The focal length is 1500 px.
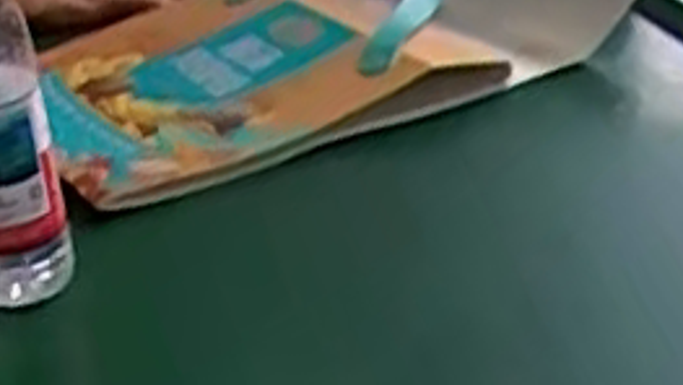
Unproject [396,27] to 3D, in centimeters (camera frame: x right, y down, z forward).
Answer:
(3.9, -11.9, 109.4)

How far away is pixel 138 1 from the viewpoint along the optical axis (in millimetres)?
1221

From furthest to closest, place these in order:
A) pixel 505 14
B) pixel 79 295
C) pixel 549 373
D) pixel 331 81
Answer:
pixel 505 14, pixel 331 81, pixel 79 295, pixel 549 373

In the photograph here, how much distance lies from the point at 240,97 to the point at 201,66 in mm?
67

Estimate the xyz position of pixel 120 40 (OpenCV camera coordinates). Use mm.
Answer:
(-176, -121, 1191)

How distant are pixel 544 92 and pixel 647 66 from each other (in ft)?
0.24

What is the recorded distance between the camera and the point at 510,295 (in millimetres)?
832

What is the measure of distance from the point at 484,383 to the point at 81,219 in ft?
0.90

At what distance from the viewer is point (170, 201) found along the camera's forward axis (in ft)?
3.12

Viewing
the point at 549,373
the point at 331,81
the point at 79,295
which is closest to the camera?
the point at 549,373

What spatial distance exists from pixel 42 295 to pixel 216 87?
0.26 meters

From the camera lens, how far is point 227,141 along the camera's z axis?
3.215 ft

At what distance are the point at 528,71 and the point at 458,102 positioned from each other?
0.206 ft

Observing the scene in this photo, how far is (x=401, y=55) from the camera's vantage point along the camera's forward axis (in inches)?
40.64

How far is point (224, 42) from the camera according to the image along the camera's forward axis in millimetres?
1096

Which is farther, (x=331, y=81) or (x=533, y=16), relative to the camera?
(x=533, y=16)

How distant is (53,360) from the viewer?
847 mm

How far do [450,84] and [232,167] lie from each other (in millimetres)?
166

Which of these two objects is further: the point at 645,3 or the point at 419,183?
the point at 645,3

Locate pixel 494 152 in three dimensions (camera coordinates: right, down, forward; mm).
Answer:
(98, -26, 973)

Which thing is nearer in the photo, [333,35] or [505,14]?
[333,35]

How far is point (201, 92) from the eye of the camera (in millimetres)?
1048

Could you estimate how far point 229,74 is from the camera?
106.1 cm
